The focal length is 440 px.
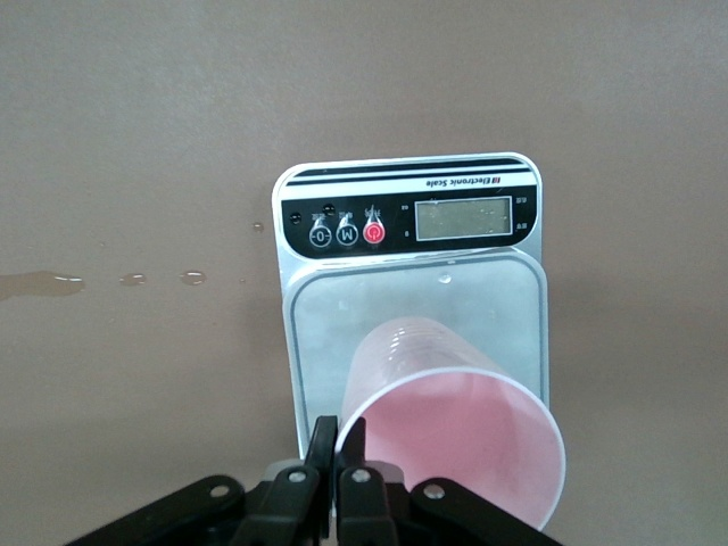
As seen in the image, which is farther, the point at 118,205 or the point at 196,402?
the point at 196,402

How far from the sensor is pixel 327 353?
24.4 centimetres

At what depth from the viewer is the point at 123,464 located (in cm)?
27.8

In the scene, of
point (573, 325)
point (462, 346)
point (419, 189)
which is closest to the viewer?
point (462, 346)

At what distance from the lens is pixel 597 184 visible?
266 millimetres

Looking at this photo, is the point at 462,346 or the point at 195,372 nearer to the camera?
the point at 462,346

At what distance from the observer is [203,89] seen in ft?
0.781

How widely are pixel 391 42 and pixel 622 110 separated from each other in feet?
0.465

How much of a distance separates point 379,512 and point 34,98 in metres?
0.269

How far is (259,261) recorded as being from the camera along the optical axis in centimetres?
25.9

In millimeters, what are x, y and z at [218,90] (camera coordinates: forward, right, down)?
(239, -81, -102)

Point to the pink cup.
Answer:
(455, 427)

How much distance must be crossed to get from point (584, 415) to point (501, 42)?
0.243 m

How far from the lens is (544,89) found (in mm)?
252

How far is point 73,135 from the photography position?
0.237 metres

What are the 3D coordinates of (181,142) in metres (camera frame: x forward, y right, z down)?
(0.243, -0.103, -0.075)

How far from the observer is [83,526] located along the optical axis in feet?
0.934

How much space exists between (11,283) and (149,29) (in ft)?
0.533
